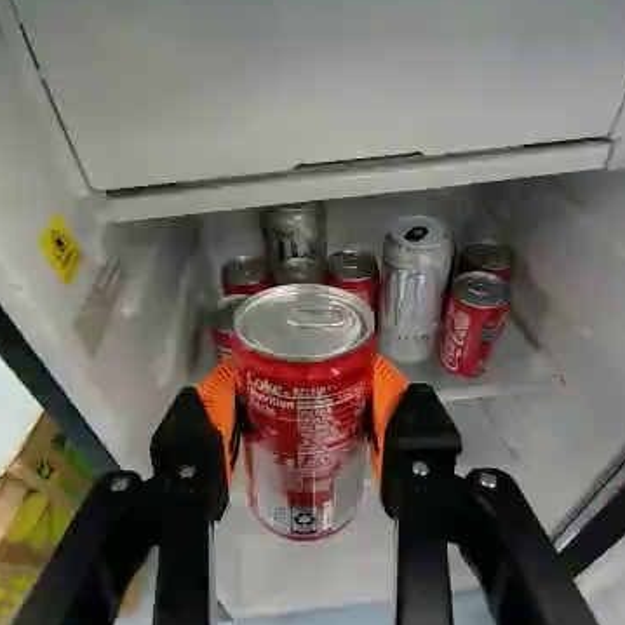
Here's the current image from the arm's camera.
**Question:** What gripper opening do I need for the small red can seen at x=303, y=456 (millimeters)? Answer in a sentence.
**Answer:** To fit around the small red can seen at x=303, y=456, the fingers should spread 44 millimetres.

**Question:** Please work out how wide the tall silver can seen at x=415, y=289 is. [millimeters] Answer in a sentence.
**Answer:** The tall silver can seen at x=415, y=289 is roughly 57 millimetres across.

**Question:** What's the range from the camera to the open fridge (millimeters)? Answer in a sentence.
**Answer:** The picture puts the open fridge at a depth of 215 millimetres.

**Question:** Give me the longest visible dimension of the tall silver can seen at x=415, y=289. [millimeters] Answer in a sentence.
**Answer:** The physical length of the tall silver can seen at x=415, y=289 comes to roughly 160 millimetres.

